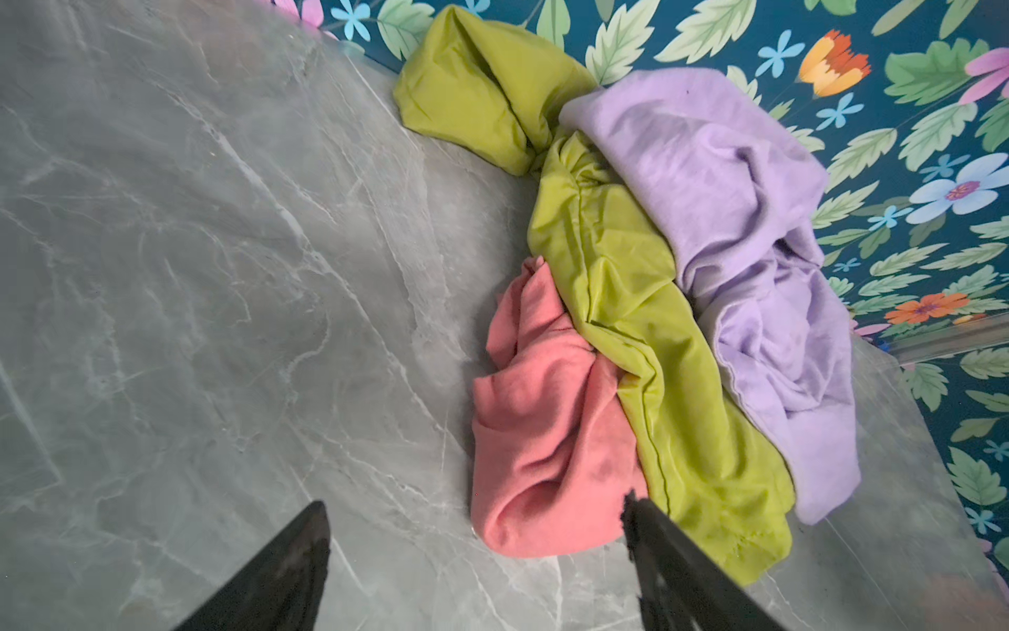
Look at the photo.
To reach the salmon-pink cloth seen at x=555, y=461, the lilac cloth seen at x=727, y=182 would have to move horizontally in the image, toward the left.
Sliding the lilac cloth seen at x=727, y=182 over to the salmon-pink cloth seen at x=555, y=461 would move it in the image in this vertical direction: down.
